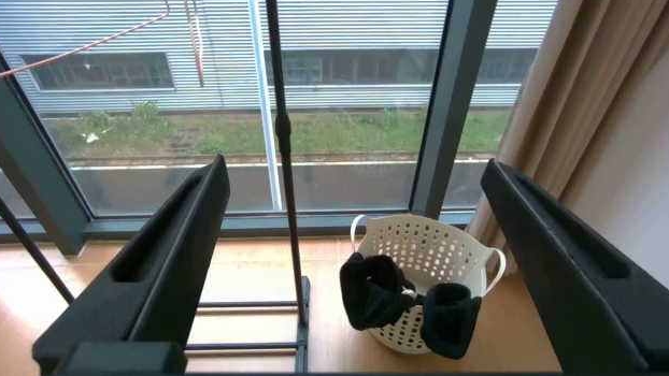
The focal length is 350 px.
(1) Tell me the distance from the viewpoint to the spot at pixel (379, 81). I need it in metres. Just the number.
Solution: 1.200
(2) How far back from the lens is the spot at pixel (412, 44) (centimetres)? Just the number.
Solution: 113.1
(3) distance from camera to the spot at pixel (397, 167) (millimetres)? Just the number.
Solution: 1460
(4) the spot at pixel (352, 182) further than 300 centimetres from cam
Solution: No
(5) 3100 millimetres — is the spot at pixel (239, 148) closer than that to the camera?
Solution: Yes
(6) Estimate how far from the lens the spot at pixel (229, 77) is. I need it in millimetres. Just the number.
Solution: 1166
